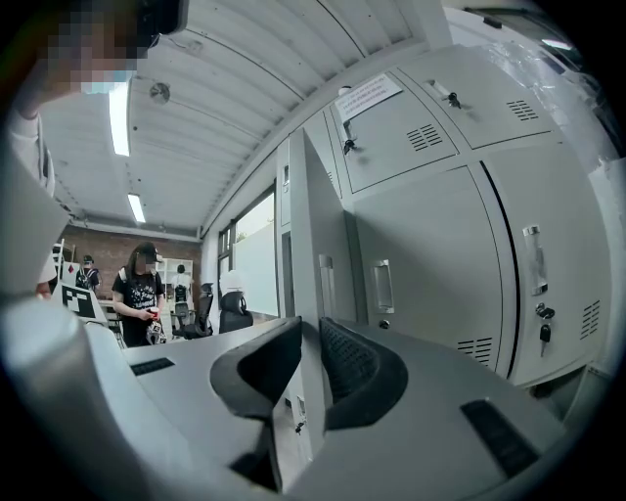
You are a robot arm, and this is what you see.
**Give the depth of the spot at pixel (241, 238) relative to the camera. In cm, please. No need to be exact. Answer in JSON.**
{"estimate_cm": 272}

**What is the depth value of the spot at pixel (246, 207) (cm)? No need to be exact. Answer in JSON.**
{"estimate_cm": 260}

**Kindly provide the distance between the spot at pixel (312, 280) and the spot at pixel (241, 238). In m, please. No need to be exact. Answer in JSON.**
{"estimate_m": 2.97}

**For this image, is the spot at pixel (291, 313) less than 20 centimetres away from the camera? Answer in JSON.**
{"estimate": false}

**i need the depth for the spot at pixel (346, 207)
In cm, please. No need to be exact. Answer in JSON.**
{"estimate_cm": 36}

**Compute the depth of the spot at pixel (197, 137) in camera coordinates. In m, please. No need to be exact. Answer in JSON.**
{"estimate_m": 1.25}

